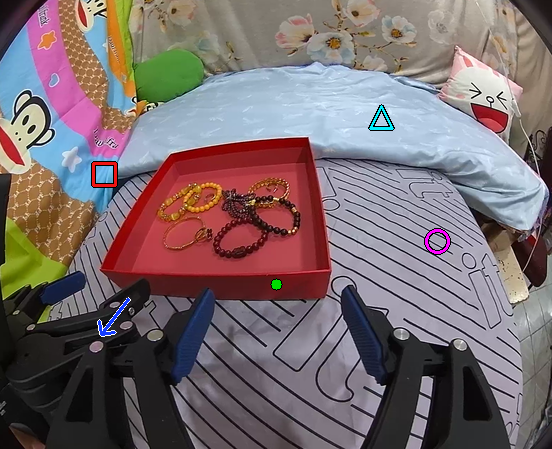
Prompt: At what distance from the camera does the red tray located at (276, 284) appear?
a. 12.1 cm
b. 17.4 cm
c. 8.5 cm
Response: b.

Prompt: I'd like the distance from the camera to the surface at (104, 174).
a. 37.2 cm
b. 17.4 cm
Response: a.

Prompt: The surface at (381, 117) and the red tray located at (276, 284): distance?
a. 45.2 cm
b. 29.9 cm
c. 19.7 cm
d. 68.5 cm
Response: a.

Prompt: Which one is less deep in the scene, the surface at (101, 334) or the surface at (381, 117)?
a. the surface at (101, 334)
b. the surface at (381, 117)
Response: a.

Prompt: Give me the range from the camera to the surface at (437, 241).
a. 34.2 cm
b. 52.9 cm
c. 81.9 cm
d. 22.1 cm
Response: d.

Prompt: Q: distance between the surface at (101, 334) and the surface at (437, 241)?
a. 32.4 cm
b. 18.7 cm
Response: a.

